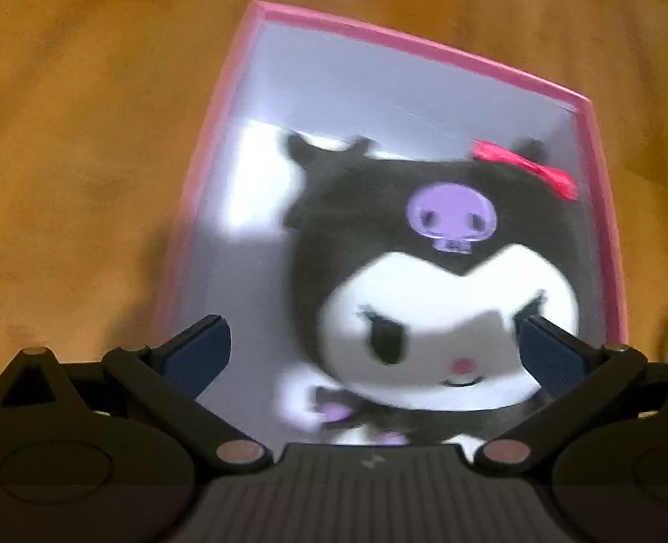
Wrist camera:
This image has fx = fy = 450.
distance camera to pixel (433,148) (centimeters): 29.8
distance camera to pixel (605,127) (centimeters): 37.3
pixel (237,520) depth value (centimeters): 5.0
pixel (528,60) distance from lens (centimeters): 37.8
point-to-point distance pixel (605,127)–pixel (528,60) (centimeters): 10.3
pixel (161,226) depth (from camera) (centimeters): 26.9
